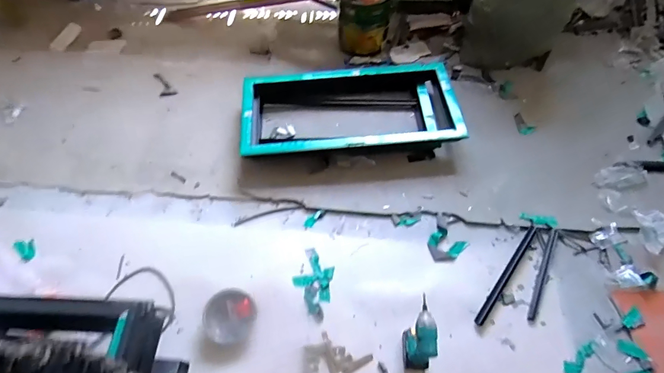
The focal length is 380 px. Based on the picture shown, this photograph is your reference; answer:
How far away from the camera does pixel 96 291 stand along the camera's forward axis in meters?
1.436

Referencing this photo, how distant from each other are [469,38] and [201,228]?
5.534ft

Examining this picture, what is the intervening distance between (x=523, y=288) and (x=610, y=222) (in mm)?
493

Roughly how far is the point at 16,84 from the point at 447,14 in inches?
96.62

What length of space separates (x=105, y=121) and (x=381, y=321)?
1661 mm

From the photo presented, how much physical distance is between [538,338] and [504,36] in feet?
4.716

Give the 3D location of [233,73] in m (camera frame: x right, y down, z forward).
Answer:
(-0.519, -0.594, 1.993)

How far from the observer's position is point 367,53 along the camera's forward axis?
6.894 feet

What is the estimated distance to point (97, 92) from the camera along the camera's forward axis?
204.3 centimetres

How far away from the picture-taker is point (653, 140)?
1.791 metres

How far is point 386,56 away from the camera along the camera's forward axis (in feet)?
7.091

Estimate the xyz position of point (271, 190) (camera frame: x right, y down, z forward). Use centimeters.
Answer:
(-26.4, 2.0, 166.4)

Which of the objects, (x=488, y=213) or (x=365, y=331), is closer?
(x=365, y=331)

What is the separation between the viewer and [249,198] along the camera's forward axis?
1651 millimetres

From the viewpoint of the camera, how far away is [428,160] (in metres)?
1.758

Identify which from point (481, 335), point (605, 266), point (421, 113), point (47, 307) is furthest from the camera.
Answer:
point (421, 113)

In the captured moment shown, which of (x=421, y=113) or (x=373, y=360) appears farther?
(x=421, y=113)

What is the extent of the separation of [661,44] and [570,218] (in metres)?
1.309

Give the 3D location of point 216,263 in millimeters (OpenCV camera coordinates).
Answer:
(-460, 305, 1504)

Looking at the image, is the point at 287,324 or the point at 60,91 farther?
the point at 60,91

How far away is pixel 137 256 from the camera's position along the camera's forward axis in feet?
5.020

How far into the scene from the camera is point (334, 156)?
69.14 inches

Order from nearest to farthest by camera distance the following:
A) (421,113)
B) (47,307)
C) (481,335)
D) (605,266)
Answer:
(47,307) < (481,335) < (605,266) < (421,113)
